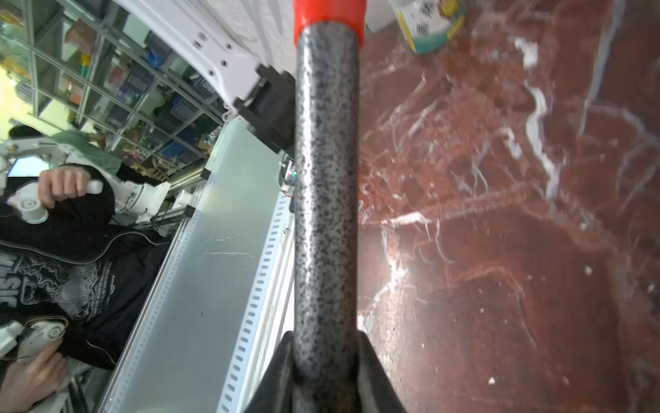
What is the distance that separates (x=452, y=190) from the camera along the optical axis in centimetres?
24.0

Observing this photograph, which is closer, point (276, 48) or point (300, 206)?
point (300, 206)

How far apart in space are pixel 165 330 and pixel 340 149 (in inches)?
23.19

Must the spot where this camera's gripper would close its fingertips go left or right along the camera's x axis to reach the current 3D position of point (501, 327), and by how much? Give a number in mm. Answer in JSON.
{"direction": "right", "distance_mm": 135}

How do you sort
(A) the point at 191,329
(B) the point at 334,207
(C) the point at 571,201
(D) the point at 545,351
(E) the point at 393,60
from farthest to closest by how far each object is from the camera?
(A) the point at 191,329, (E) the point at 393,60, (C) the point at 571,201, (D) the point at 545,351, (B) the point at 334,207

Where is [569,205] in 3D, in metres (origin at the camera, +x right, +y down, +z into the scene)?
(0.192, -0.002, 0.180)

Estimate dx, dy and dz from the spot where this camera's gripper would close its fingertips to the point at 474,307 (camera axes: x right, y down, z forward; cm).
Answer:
(12.4, 2.6, 9.5)

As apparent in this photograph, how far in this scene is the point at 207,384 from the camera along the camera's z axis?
1.121 ft

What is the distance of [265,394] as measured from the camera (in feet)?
0.207

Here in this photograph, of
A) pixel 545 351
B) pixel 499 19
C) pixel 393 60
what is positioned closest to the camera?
pixel 545 351

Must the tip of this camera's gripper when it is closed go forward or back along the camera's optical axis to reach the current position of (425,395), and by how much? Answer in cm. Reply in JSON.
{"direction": "forward", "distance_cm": 9.1}

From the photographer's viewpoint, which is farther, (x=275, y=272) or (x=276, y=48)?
(x=276, y=48)

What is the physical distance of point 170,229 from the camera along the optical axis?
785mm

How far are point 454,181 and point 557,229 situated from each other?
0.088 m

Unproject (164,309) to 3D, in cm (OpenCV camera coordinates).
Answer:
(-36.1, 21.6, 53.1)

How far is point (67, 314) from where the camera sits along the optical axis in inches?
26.09

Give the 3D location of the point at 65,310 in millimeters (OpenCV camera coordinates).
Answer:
(-734, 274, 661)

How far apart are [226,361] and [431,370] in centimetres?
28.3

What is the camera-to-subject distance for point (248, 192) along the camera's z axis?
51.5 cm

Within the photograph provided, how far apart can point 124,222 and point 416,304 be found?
1.016m

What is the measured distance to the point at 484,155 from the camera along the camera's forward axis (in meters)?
0.234

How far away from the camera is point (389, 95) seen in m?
0.361

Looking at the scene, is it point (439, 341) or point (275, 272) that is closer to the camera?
point (439, 341)

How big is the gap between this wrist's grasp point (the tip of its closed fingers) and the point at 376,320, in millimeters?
158

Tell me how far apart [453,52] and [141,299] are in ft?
3.410

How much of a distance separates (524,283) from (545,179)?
85 mm

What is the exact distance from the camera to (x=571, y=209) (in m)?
0.178
